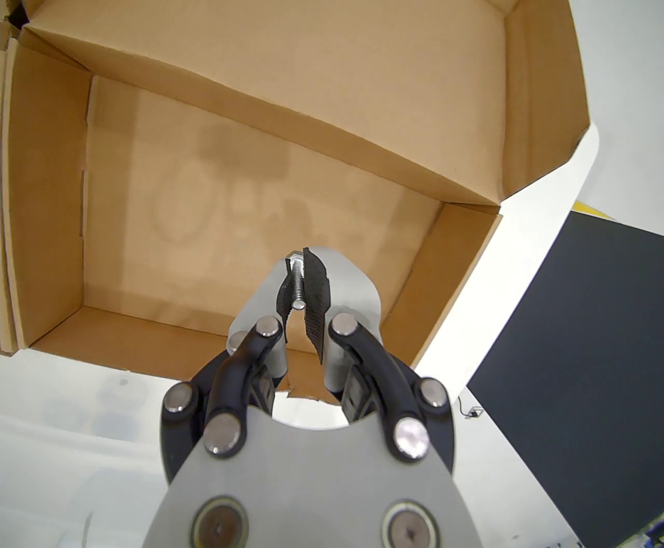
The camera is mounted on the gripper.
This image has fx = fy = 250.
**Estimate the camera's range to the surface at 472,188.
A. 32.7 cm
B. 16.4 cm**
B.

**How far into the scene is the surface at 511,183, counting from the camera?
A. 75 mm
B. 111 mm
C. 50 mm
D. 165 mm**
D.

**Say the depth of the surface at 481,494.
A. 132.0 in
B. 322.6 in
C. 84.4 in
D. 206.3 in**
C.

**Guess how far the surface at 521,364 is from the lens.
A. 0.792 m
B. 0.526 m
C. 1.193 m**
A.

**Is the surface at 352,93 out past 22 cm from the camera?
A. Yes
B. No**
B.

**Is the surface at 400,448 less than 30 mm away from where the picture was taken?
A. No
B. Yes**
A.

